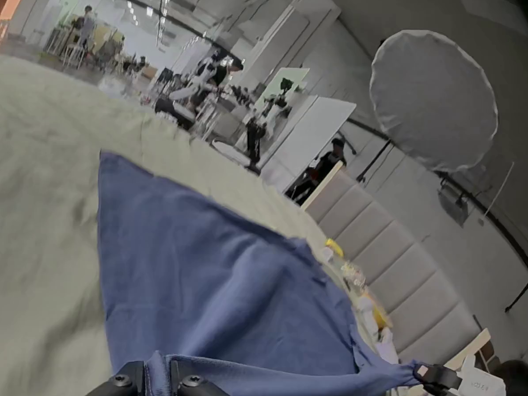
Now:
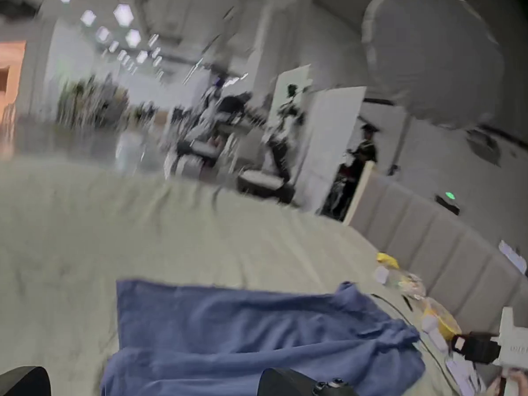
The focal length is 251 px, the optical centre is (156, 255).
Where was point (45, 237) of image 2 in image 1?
[35, 109]
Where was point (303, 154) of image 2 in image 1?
[277, 144]
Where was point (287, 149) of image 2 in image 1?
[264, 135]
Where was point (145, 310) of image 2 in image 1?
[124, 176]
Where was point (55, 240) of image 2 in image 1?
[45, 113]
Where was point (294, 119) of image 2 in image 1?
[279, 110]
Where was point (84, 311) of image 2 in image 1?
[67, 162]
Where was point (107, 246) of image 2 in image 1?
[93, 131]
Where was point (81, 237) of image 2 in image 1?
[70, 119]
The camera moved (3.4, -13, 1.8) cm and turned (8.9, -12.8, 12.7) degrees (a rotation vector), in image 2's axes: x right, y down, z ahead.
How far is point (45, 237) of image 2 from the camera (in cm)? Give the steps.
Same point in image 1: (35, 109)
Lens distortion: too large to triangulate
Depth: about 46.0 cm
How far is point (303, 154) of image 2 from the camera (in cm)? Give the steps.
Same point in image 1: (277, 144)
Lens distortion: too large to triangulate
Depth: about 307.9 cm
